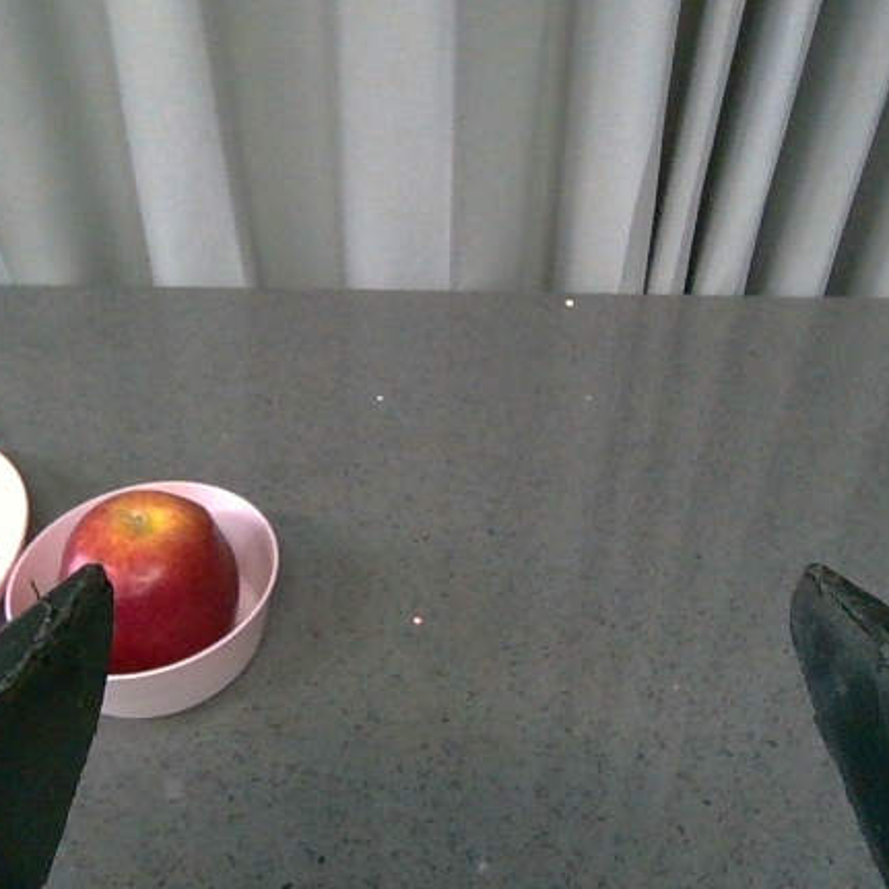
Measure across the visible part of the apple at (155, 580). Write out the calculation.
Actual size: about 8.0 cm
Edges: (110, 496), (193, 652)
Apparent size = sqrt((193 - 110)^2 + (652 - 496)^2) = 177 px
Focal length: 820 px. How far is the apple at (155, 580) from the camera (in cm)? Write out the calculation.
Distance from the camera = focal length * actual size / apparent size = 820 * 8.0 / 177 = 37.1 cm
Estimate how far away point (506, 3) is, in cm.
58.9
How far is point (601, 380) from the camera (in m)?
0.600
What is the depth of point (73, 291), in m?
0.730
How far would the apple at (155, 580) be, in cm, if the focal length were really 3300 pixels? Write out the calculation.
Distance from the camera = focal length * actual size / apparent size = 3300 * 8.0 / 177 = 149.2 cm
